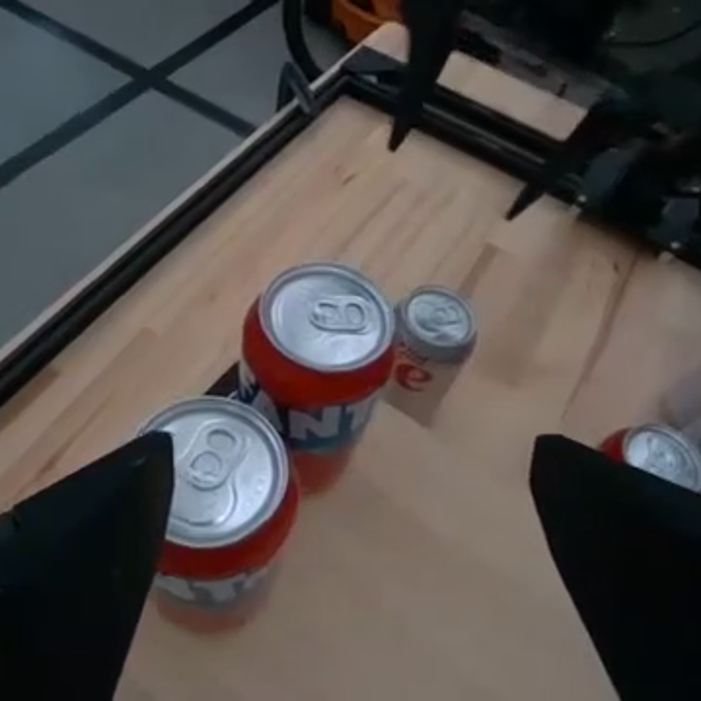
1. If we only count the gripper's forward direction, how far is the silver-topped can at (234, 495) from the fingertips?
8.2 cm
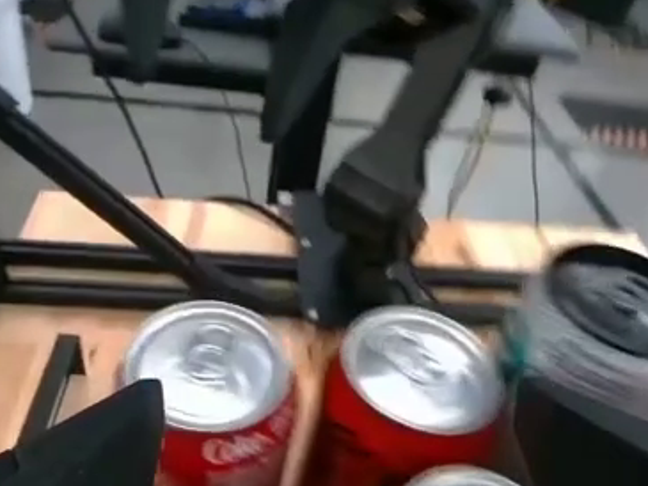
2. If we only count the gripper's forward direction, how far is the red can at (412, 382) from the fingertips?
8.2 cm
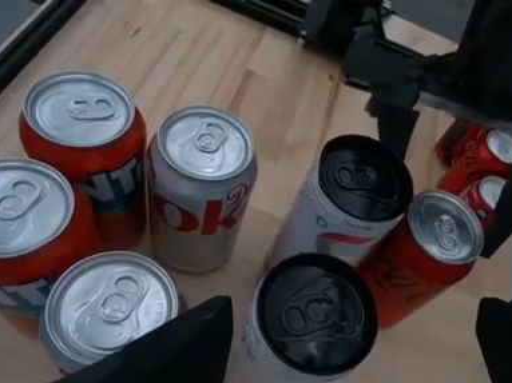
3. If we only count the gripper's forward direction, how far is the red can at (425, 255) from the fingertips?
13.8 cm
